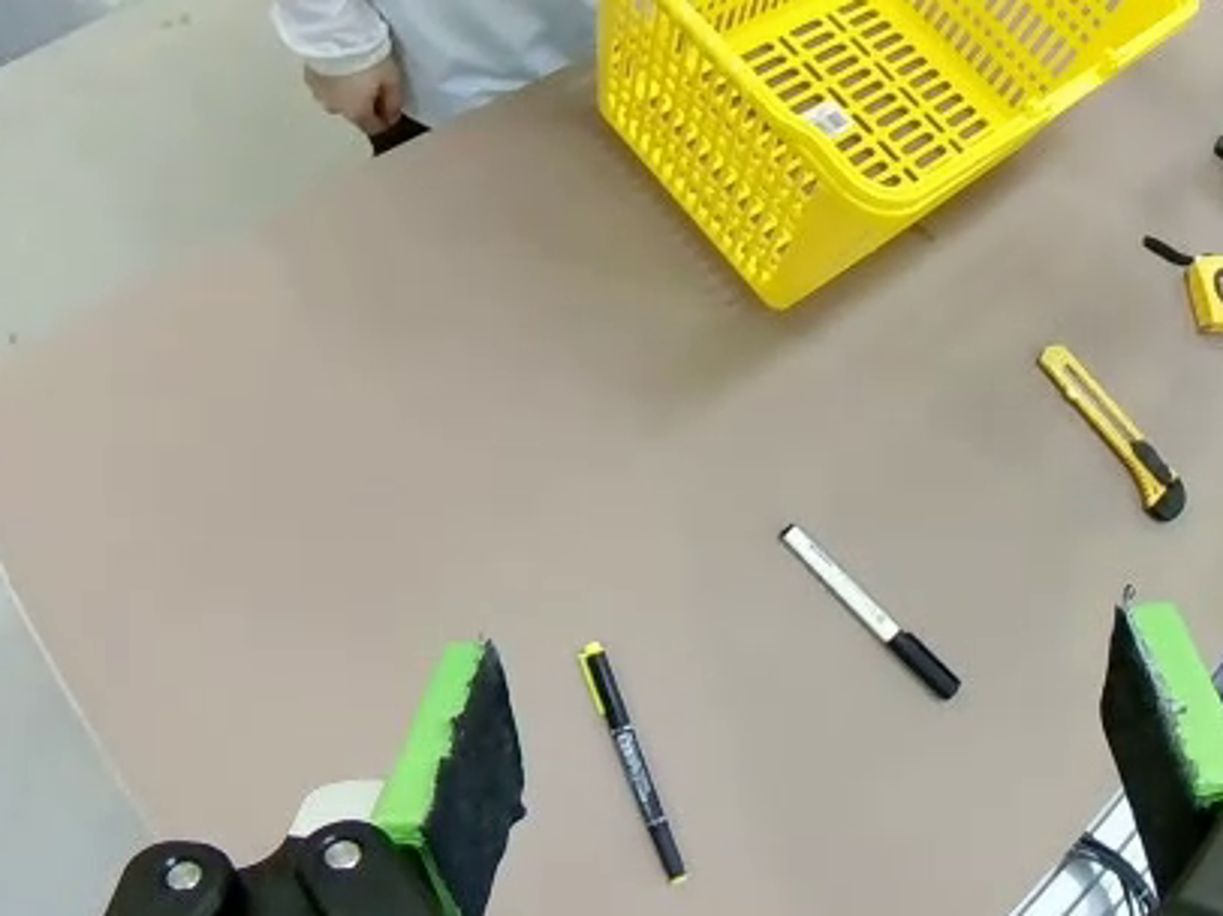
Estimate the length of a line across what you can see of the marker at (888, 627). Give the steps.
Real span: about 13.5 cm
Opposite edges: (789, 528), (953, 692)
Span in pixels = sqrt((953 - 789)^2 + (692 - 528)^2) = 232 px
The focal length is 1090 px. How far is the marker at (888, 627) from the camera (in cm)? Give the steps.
Depth = focal length * real span / span in pixels = 1090 * 13.5 / 232 = 63.4 cm
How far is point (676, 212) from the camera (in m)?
0.702
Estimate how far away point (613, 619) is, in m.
0.569
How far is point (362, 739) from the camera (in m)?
0.503
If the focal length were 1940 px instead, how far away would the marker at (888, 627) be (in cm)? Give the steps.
Depth = focal length * real span / span in pixels = 1940 * 13.5 / 232 = 112.9 cm
